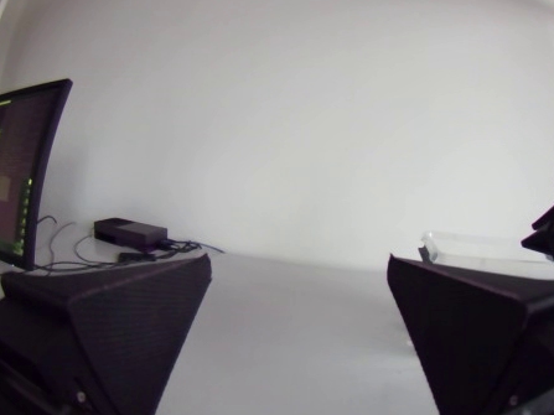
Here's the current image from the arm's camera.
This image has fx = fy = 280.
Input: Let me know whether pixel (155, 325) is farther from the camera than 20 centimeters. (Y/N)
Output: N
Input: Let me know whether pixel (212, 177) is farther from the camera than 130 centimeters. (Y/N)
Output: N
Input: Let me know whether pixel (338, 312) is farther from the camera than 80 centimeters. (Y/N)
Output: N
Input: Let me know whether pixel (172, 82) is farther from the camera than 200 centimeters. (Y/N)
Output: N
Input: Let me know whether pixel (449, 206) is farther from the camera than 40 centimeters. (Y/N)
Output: Y
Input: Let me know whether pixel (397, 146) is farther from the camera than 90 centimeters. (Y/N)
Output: N
